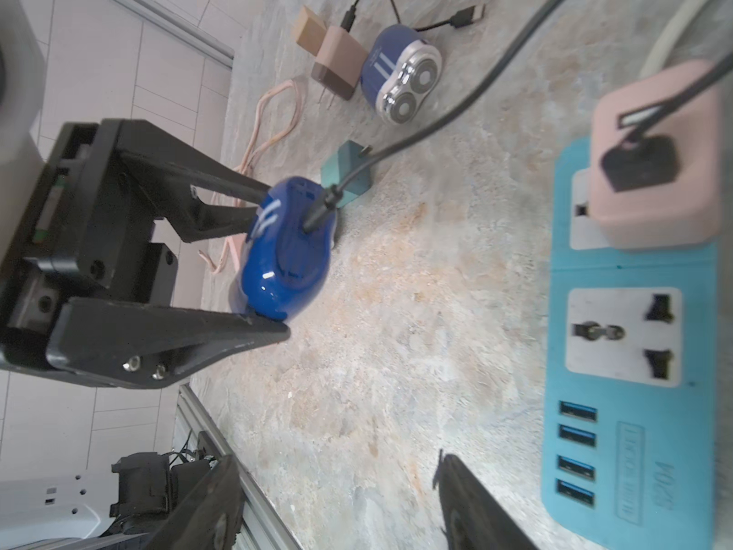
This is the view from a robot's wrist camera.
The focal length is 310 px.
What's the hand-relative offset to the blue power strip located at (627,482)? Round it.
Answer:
Head 11 cm right, 3 cm down and 1 cm forward.
